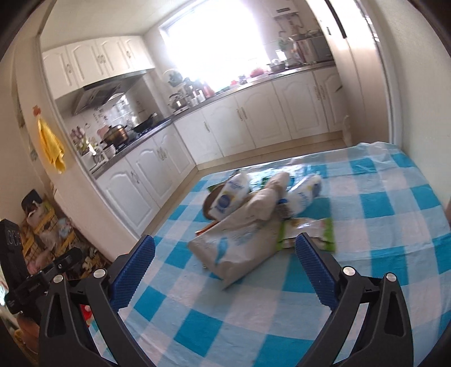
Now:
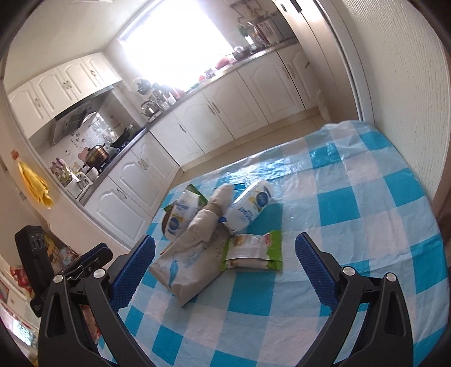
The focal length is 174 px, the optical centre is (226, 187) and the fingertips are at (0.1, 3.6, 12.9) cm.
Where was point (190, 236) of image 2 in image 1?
[248, 213]
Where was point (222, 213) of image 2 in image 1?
[282, 195]
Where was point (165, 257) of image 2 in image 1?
[212, 233]
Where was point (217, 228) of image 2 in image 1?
[275, 209]
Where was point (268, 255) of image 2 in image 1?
[324, 237]
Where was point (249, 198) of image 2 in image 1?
[306, 186]
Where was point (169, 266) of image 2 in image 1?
[217, 243]
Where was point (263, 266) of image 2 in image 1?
[320, 246]
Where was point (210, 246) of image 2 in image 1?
[265, 227]
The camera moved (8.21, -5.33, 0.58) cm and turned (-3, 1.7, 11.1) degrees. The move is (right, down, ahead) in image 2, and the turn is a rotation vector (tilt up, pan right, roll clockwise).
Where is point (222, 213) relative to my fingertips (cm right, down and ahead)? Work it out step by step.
Same point in image 1: (282, 195)
Lens distortion: small
With the camera's turn undone = (282, 195) rotated by (3, -1.7, -11.1) degrees = (276, 176)
Shift in x = 276 - 222 = 54 px
Pixels from centre = 276 - 226 = 50 px
Depth = (focal length * move right - pixels from centre * move ahead) / shift = (174 * 8.21 - 50 * 0.58) / 54 = (1428.54 - 29) / 54 = 1399.54 / 54 = 25.9 cm
Right of the camera = (x - centre x) * depth / focal length = (222 - 226) * 25.9 / 174 = -0.6 cm
Down from the camera = (y - centre y) * depth / focal length = (213 - 187) * 25.9 / 174 = 3.9 cm
Offset = (right, down, depth) - fingertips = (-0.6, 3.9, 25.9) - (0.1, 3.6, 12.9) = (-0.7, 0.3, 13.0) cm
Is that point where the fingertips would close? no
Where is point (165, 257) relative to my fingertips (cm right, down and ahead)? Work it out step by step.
Same point in image 1: (212, 233)
Lens distortion: too large to triangulate
Estimated depth ~ 25.3 cm
Right of the camera ~ -9.9 cm
Down from the camera ~ 11.3 cm
Offset = (right, down, depth) - fingertips = (-9.9, 11.3, 25.3) - (0.1, 3.6, 12.9) = (-10.0, 7.7, 12.4) cm
Is that point where the fingertips would close? no
